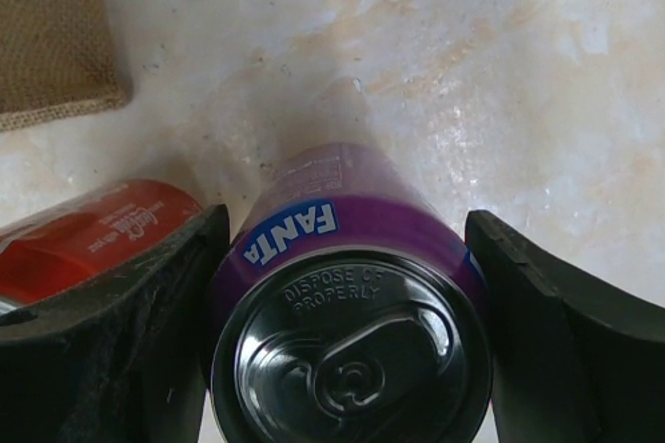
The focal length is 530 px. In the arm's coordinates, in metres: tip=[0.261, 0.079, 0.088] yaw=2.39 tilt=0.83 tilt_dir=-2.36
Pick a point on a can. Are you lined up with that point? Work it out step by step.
Can: pixel (349, 351)
Going straight down, the gripper lands at: (355, 223)
Gap right in the image ≈ -0.003 m
Gap up in the image ≈ -0.015 m
Image right, in the arm's axes = (cos(yaw), sin(yaw)) = (cos(2.39), sin(2.39)) = (-0.731, 0.683)
Image up, in the arm's axes = (-sin(yaw), cos(yaw)) = (-0.683, -0.731)
Move = gap right * image right + gap up * image up = -0.003 * (-0.731, 0.683) + (-0.015) * (-0.683, -0.731) = (0.012, 0.009) m
New position = tip + move = (0.261, 0.079) + (0.012, 0.009) = (0.273, 0.088) m
Length of the move = sqrt(0.012^2 + 0.009^2) = 0.015 m
Lined up (within 0.02 m)? 0.015 < 0.02, so yes
